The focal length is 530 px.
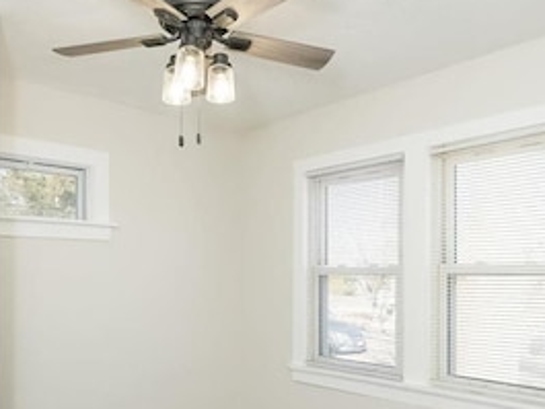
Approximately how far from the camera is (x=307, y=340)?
3788mm

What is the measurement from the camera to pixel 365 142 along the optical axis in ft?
11.6

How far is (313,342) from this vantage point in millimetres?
3810

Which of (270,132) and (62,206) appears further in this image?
(270,132)

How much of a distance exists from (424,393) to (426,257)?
79 cm

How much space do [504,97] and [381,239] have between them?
43.6 inches

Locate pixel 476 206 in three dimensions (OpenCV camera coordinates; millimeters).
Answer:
(1127, 37, 3093)

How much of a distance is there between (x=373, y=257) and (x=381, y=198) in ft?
1.30

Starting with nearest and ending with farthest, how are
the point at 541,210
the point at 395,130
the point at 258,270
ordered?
the point at 541,210 → the point at 395,130 → the point at 258,270

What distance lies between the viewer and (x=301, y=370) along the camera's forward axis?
146 inches

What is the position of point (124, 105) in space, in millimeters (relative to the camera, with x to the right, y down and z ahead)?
(-1025, -646, 3715)

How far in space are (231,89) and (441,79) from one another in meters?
1.67

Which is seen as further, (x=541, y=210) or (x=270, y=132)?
(x=270, y=132)

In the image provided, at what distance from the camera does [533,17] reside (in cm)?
263

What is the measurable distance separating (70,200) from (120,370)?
1.20m

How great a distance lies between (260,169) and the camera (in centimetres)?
427

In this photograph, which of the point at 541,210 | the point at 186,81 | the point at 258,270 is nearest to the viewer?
the point at 186,81

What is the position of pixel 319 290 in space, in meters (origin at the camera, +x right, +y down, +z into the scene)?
(0.33, 0.65, 3.88)

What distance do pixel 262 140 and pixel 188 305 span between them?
1404 millimetres

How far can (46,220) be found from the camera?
3205 millimetres

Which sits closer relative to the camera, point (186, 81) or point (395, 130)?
point (186, 81)

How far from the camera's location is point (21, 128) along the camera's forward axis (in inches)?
127

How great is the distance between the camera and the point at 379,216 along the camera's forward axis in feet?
11.8
